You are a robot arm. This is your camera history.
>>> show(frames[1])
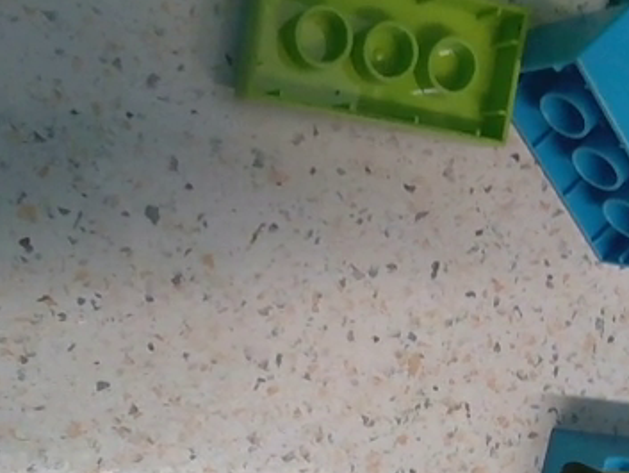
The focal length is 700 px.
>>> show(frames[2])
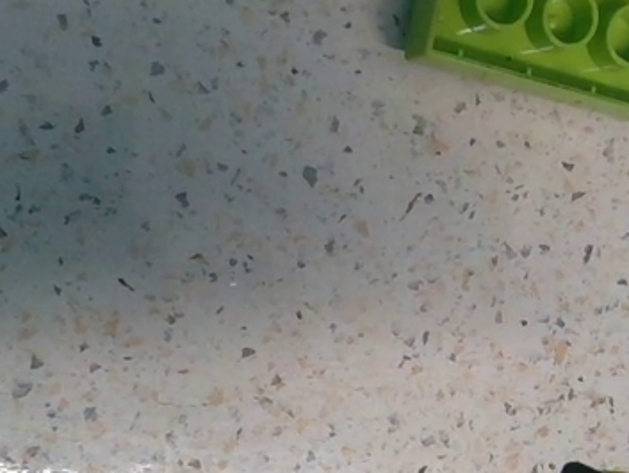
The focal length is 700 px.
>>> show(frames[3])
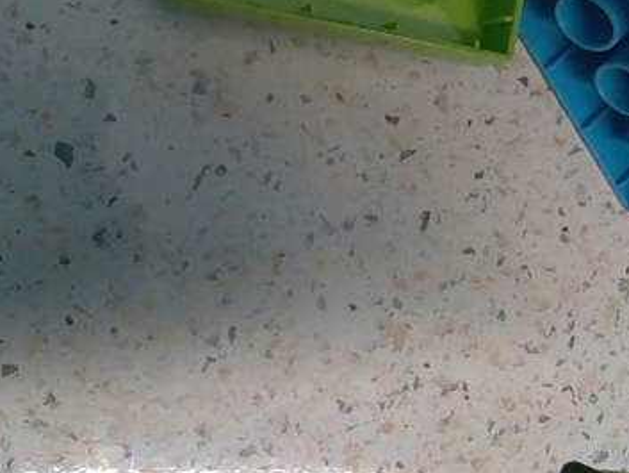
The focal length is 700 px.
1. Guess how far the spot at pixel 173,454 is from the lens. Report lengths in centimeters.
Approximately 13.2 cm.
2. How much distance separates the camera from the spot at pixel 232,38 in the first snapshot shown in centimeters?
Approximately 15.4 cm.
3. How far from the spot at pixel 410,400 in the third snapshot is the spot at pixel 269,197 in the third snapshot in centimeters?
Approximately 5.5 cm.
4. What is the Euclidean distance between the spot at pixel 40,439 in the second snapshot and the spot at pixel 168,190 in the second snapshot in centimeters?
Approximately 5.7 cm.
